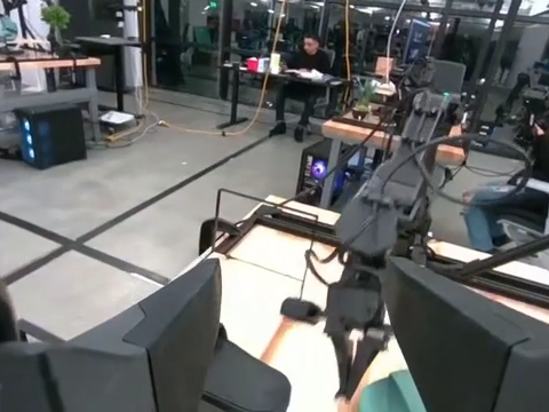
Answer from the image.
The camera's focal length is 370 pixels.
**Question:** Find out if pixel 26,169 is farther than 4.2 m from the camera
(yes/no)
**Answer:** no

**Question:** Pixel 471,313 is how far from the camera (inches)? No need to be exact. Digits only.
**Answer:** 3

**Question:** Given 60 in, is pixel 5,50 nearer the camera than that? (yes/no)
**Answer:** no

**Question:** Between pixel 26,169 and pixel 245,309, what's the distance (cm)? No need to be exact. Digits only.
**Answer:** 326

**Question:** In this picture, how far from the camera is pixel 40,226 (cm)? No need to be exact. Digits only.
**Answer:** 239

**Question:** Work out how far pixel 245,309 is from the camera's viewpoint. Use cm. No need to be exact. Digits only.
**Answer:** 63

